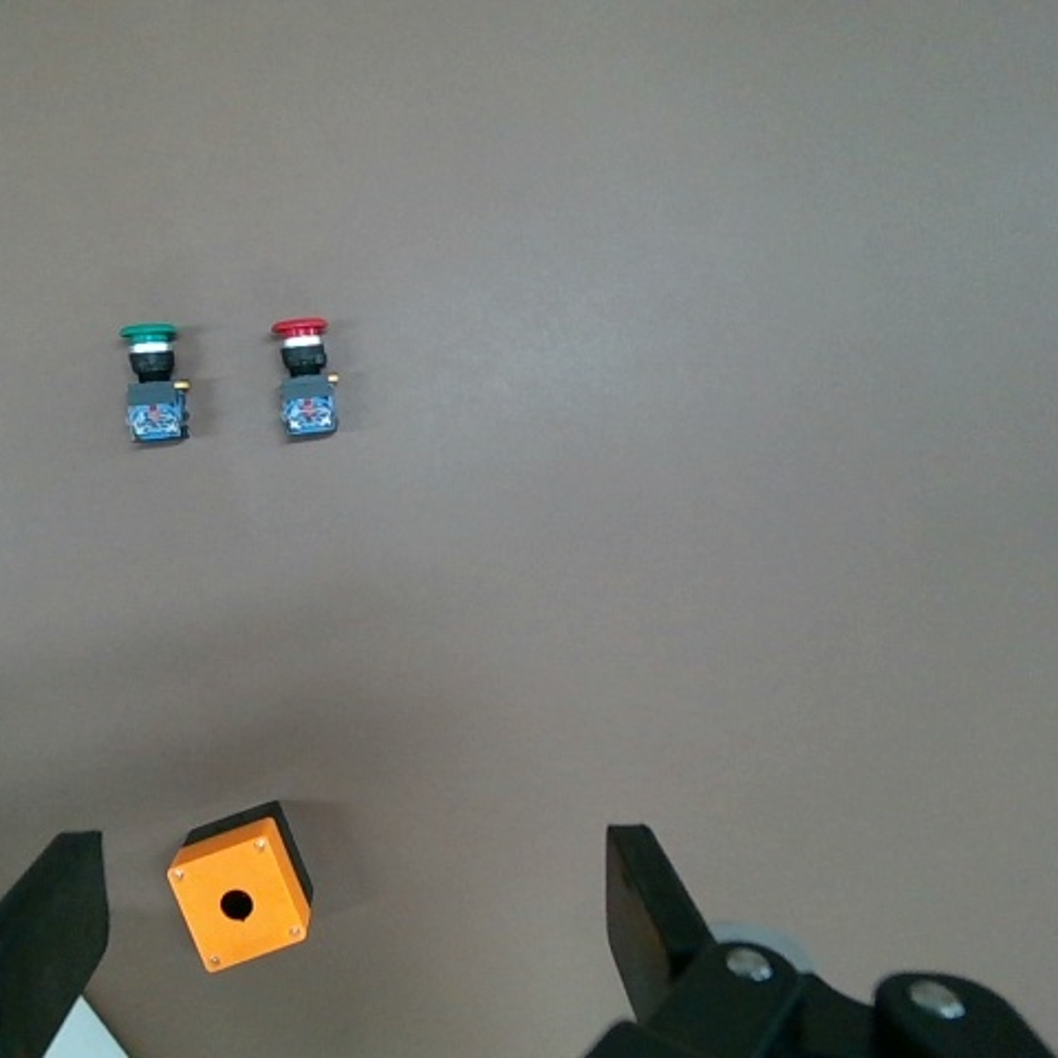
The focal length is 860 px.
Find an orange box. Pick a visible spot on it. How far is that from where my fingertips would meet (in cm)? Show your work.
Where the fingertips would meet: at (357, 843), depth ≈ 16.4 cm
Orange box: at (239, 880), depth ≈ 57.6 cm
Forward = object depth − fingertip depth = 57.6 − 16.4 = 41.2 cm
Right of the fingertips ≈ -10.7 cm
Down from the fingertips ≈ 17.6 cm
Total distance = √(forward² + right² + down²) = √(41.2² + (-10.7)² + 17.6²) = 46.1 cm
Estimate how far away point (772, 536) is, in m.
0.618
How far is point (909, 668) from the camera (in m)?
0.628
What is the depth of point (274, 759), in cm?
63.0
